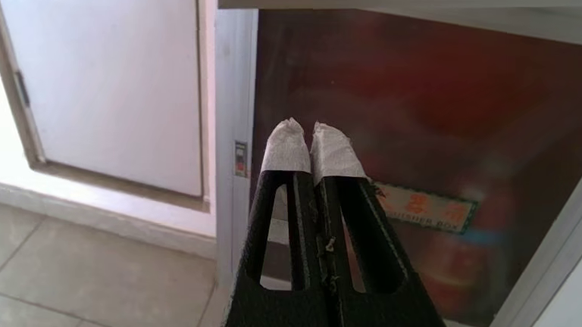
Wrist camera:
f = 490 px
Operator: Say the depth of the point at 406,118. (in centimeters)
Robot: The camera is 80.5cm from the point at 406,118.
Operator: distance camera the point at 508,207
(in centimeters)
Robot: Its depth is about 85.8cm.
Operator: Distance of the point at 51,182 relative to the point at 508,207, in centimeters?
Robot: Close to 120.9cm.
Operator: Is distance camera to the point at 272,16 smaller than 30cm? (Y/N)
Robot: N
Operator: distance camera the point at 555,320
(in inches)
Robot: It's roughly 36.0in from the lens.
